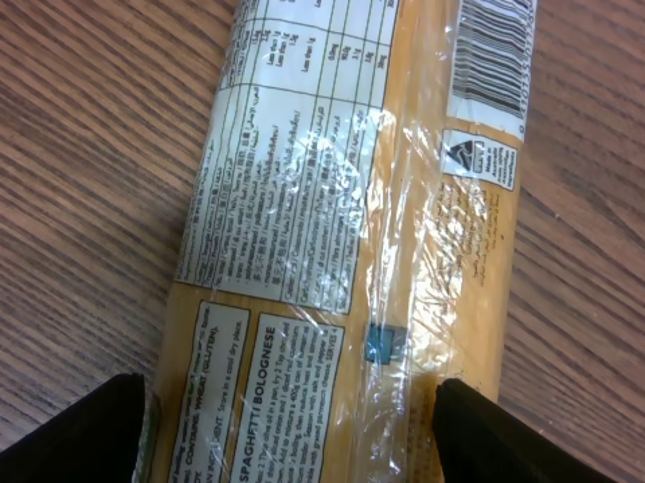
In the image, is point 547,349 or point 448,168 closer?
point 448,168

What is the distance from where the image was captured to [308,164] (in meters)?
0.096

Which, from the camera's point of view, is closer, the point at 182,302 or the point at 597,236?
the point at 182,302

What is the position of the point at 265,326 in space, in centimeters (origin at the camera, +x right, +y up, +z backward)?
(-1.2, -1.8, -9.0)

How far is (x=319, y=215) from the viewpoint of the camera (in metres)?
0.095

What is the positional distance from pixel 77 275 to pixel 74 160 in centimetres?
3.3

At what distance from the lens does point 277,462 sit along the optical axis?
0.287 feet

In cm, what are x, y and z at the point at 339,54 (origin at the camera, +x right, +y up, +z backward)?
(0.4, 4.4, -10.2)

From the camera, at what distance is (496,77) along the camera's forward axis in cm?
11.4

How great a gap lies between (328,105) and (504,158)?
0.047m

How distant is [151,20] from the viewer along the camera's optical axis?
12.6cm

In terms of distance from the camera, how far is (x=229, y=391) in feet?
0.289

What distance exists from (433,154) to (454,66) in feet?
0.080

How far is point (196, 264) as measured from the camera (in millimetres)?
95

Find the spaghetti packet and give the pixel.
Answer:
[323,242]

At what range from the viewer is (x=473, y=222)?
0.349 feet
